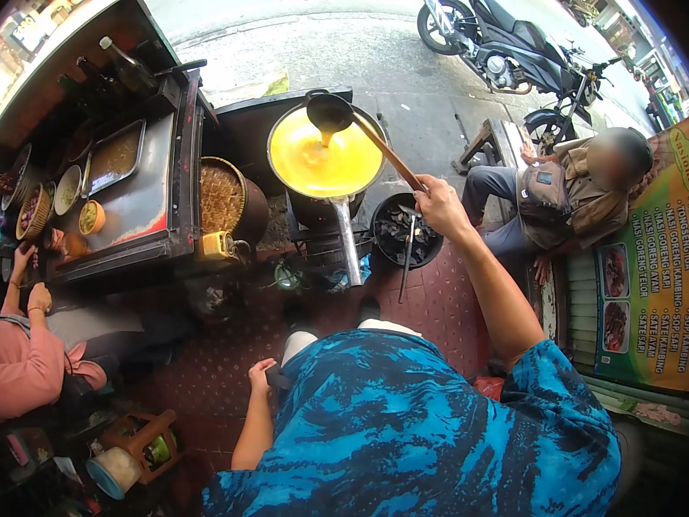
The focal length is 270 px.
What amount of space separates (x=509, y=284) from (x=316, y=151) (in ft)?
1.87

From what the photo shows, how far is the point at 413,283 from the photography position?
134.9cm

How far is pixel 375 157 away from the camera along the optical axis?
0.70m

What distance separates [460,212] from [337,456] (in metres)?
0.36

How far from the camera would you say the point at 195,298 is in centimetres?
106.0

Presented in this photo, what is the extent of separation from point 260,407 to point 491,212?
5.199 feet

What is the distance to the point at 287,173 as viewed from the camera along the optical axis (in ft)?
2.18

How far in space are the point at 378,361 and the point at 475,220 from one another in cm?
130.4

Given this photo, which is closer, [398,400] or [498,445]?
[498,445]

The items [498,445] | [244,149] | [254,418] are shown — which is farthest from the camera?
[244,149]

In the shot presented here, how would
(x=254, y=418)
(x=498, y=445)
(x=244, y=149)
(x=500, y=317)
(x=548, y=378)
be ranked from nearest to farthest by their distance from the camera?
(x=498, y=445) → (x=548, y=378) → (x=500, y=317) → (x=254, y=418) → (x=244, y=149)

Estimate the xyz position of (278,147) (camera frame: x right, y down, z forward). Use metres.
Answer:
(-0.181, -0.313, 0.685)

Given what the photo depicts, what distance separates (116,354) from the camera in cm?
55.2

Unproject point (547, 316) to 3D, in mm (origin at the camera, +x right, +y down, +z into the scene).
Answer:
(999, 274, 986)

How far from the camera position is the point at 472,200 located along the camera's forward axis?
1.22 m

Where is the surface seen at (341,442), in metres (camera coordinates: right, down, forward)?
(0.000, 0.177, 0.210)

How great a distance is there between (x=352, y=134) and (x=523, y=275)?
3.165ft

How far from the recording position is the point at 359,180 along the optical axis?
0.69 m

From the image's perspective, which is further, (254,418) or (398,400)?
(254,418)

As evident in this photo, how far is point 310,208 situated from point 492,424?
3.084ft

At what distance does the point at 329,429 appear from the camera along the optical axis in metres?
0.23

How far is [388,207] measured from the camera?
1086 millimetres

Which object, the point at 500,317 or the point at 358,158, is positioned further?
the point at 358,158
